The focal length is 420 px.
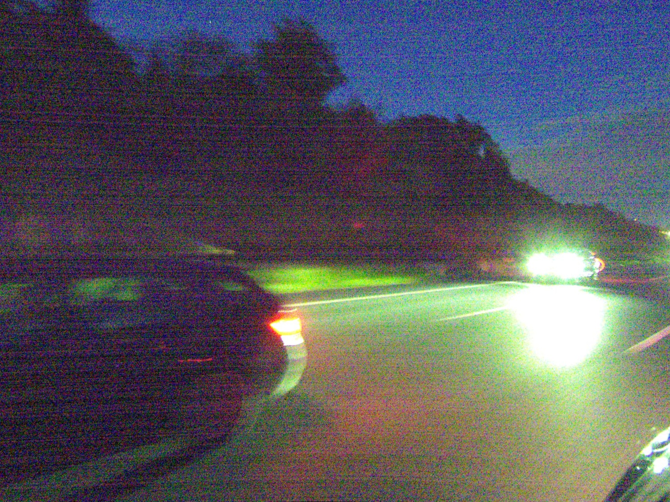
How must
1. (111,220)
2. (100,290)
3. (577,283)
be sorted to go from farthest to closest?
(577,283) → (111,220) → (100,290)

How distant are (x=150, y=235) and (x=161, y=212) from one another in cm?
189

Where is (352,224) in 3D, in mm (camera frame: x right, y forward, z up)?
(1086, 25247, 1582)

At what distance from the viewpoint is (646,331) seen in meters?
7.80

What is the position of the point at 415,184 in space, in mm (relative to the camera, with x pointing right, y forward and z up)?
(7337, 38240, 5829)

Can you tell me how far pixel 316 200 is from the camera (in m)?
25.8

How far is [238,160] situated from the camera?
2356cm

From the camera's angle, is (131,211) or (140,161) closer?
(131,211)

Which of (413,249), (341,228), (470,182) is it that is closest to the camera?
(341,228)

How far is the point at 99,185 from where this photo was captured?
1763cm

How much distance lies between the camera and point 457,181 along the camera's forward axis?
56299 millimetres

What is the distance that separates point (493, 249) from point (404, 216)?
7.80 m

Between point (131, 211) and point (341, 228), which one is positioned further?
point (341, 228)

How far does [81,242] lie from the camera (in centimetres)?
1448

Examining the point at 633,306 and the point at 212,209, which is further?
the point at 212,209

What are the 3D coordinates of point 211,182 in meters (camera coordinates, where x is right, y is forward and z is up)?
(-6.75, 22.48, 3.62)

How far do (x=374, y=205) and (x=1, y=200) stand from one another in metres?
21.9

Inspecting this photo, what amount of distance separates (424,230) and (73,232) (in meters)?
22.6

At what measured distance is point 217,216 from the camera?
64.2 ft

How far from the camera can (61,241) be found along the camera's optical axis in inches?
554

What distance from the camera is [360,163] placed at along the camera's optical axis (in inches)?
1794

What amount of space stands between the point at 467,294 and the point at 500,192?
40973mm

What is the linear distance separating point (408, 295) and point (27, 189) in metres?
14.2
